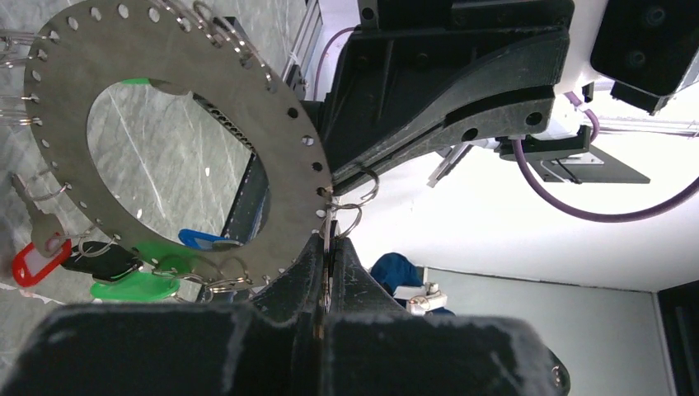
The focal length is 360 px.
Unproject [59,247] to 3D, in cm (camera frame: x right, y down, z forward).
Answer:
(-18.4, 3.0, 22.4)

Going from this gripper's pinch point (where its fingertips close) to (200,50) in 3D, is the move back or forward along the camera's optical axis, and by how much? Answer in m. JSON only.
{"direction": "back", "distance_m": 0.031}

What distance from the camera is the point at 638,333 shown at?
240.8 centimetres

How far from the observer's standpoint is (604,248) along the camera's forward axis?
1978 mm

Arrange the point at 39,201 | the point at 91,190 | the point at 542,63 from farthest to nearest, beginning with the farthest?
the point at 39,201 > the point at 91,190 > the point at 542,63

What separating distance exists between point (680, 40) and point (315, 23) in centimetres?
67.7

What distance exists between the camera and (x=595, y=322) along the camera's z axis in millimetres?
2474

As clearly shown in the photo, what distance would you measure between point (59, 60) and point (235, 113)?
0.066 m

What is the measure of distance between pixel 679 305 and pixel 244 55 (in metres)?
3.337

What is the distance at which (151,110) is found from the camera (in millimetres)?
307

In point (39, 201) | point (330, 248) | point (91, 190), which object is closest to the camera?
point (330, 248)

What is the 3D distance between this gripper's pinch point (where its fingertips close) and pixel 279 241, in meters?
0.026

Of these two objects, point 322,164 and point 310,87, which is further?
point 310,87

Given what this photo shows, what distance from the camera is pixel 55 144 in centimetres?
15.7

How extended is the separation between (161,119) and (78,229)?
11.9 centimetres

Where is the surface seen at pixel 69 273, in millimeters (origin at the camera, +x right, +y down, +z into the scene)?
(-195, 51, 246)

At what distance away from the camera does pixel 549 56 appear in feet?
0.493

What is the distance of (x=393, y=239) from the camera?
2.323 metres

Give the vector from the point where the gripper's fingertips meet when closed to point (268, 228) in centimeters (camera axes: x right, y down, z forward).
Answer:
(-2.9, -0.5, 0.7)

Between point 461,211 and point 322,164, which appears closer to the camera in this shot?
point 322,164

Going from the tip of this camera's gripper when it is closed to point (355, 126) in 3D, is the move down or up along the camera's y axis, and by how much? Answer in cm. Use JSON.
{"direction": "up", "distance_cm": 5.0}

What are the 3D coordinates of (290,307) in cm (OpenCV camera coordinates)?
(-1.3, 2.3, 7.7)

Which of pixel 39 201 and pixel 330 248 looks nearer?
pixel 330 248

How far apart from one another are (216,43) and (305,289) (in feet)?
0.280

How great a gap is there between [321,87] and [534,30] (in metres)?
0.680

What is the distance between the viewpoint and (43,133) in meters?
0.153

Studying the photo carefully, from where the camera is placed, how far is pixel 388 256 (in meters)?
1.243
